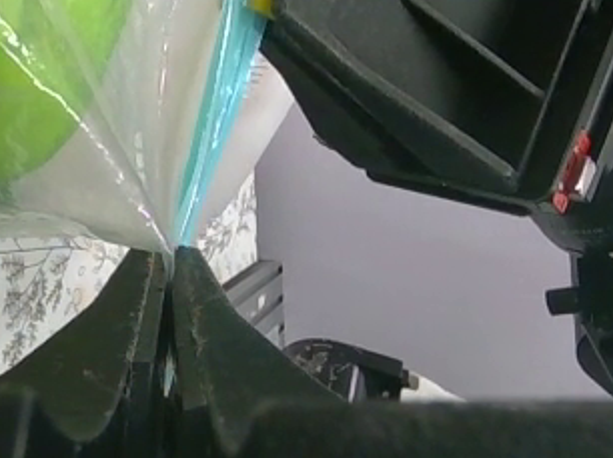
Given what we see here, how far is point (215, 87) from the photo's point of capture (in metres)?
0.135

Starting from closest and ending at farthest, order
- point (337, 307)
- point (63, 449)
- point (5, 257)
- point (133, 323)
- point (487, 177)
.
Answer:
1. point (63, 449)
2. point (133, 323)
3. point (487, 177)
4. point (5, 257)
5. point (337, 307)

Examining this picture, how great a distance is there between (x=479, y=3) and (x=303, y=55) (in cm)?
5.0

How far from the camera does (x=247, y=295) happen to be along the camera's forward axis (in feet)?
2.260

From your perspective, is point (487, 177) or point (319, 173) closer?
point (487, 177)

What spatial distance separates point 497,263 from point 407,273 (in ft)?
0.258

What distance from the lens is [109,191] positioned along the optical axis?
0.127 metres

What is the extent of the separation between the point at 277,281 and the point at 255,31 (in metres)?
0.640

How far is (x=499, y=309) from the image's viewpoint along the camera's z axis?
0.742m

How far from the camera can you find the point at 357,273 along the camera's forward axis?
76.6cm

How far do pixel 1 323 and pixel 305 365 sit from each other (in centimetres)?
18.9

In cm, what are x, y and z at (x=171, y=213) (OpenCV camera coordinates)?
(-2.3, -0.3, 13.3)

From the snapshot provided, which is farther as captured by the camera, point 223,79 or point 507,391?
point 507,391

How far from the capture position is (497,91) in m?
0.192

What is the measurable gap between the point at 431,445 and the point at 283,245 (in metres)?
0.742

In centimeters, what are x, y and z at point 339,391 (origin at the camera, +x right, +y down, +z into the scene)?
(1.7, 9.0, 45.5)

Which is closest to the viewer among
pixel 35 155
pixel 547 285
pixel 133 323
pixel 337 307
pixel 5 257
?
pixel 133 323

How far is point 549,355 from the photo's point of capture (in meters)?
0.741

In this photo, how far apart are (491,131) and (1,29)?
4.79 inches

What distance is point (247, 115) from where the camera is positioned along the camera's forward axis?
36.3cm

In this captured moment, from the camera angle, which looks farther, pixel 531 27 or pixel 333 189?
pixel 333 189

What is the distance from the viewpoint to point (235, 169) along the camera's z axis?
0.333 m

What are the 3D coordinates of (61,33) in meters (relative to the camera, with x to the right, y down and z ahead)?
(-0.037, -0.030, 0.113)
